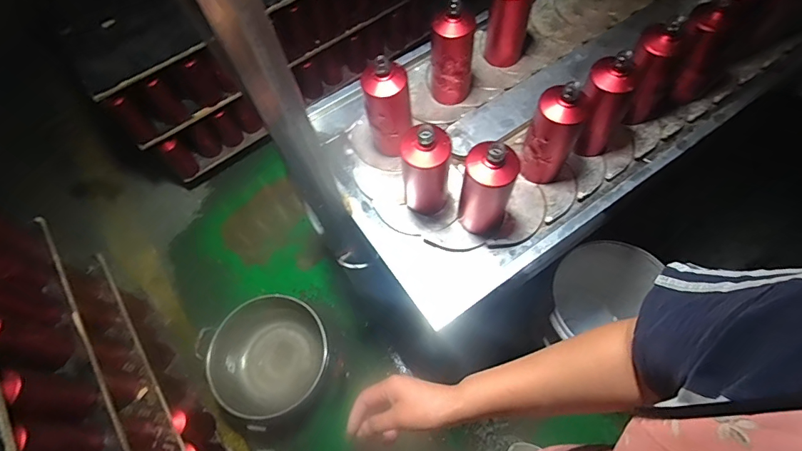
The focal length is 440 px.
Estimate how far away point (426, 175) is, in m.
0.707
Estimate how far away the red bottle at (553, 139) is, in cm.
76.8
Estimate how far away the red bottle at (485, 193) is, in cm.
72.0
